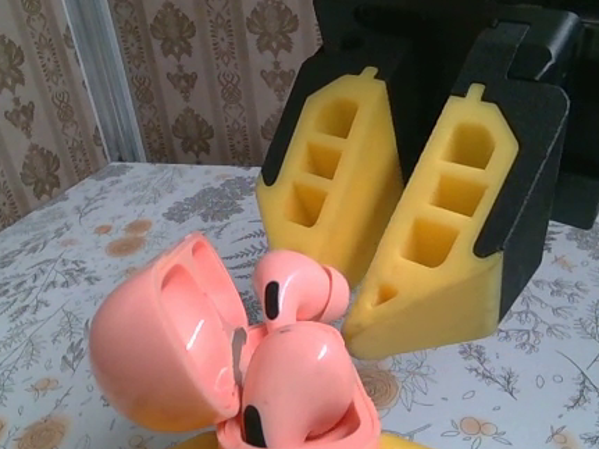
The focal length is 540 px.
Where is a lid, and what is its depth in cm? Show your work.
Pixel: (168, 332)
Edge pixels: (136, 273), (211, 424)
Size in the image = sqrt((211 - 136)^2 + (424 - 273)^2) = 169 px
Real size ≈ 2.0 cm
Depth = focal length * real size / size in the image = 540 * 2.0 / 169 = 6.4 cm
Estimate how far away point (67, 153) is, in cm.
73.4
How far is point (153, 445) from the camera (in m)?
0.317
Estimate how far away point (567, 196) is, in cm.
15.5
